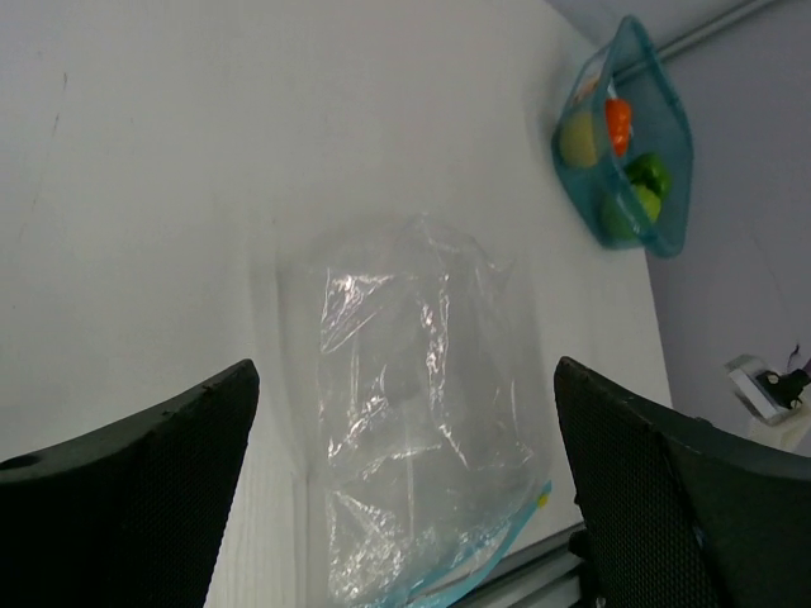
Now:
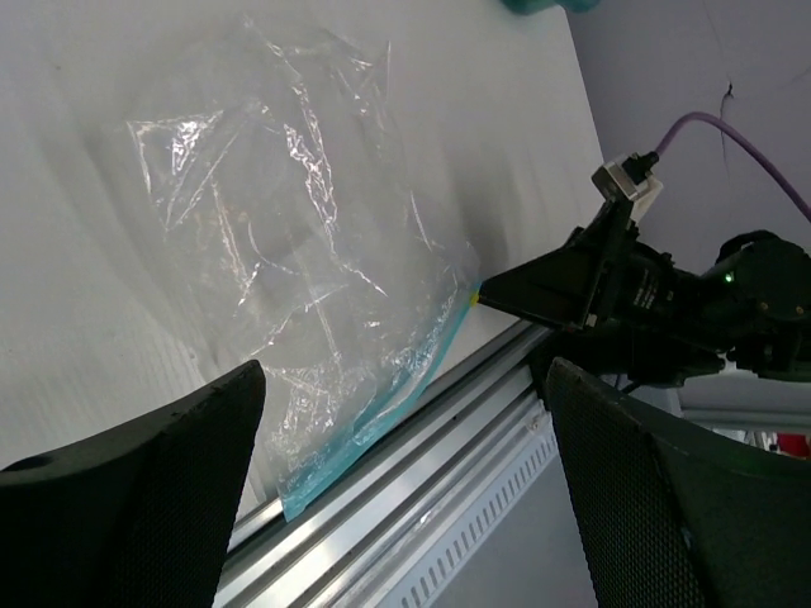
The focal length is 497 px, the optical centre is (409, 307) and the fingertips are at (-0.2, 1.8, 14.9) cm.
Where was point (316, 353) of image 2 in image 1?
[397, 502]
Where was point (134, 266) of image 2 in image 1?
[282, 379]
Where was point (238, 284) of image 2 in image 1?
[348, 419]
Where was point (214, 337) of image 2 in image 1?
[314, 459]
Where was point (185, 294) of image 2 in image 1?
[307, 414]
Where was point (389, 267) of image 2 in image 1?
[474, 443]
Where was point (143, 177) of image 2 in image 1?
[323, 309]
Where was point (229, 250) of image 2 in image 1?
[352, 388]
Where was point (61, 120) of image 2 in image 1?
[268, 255]
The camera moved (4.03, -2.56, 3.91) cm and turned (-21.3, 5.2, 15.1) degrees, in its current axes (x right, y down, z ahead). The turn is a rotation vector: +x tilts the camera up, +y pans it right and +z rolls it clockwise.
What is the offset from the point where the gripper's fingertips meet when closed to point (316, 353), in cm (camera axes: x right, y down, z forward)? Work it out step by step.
Same point in image 1: (397, 502)
Lens distortion: small
Corrected for the turn = (397, 502) rotated by (21.3, -5.2, -15.1) degrees = (379, 313)
Parallax in x = 379 − 316 = 63 px
Pixels from centre = 379 − 409 = -30 px
Depth = (focal length × move right − pixels from centre × move ahead) / parallax = (497 × 4.03 − (-30) × 3.91) / 63 = (2002.91 − (-117.3)) / 63 = 2120.21 / 63 = 33.7 cm
Right of the camera = (x − centre x) × depth / focal length = (316 − 409) × 33.7 / 497 = -6.3 cm
Down from the camera = (y − centre y) × depth / focal length = (353 − 307) × 33.7 / 497 = 3.1 cm
From the fingertips = (right, down, depth) − fingertips = (-6.3, 3.1, 33.7) − (-0.2, 1.8, 14.9) = (-6.1, 1.3, 18.8) cm
Would closing now pinch that exact spot? no
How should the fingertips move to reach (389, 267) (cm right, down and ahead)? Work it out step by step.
Same point in image 1: (474, 443)
Lens distortion: small
Corrected for the turn = (474, 443) rotated by (21.3, -5.2, -15.1) degrees = (436, 241)
Parallax in x = 436 − 389 = 47 px
Pixels from centre = 436 − 409 = 27 px
Depth = (focal length × move right − pixels from centre × move ahead) / parallax = (497 × 4.03 − 27 × 3.91) / 47 = (2002.91 − 105.57) / 47 = 1897.34 / 47 = 40.4 cm
Right of the camera = (x − centre x) × depth / focal length = (389 − 409) × 40.4 / 497 = -1.6 cm
Down from the camera = (y − centre y) × depth / focal length = (267 − 307) × 40.4 / 497 = -3.3 cm
From the fingertips = (right, down, depth) − fingertips = (-1.6, -3.3, 40.4) − (-0.2, 1.8, 14.9) = (-1.4, -5.1, 25.5) cm
Would closing now pinch that exact spot? no
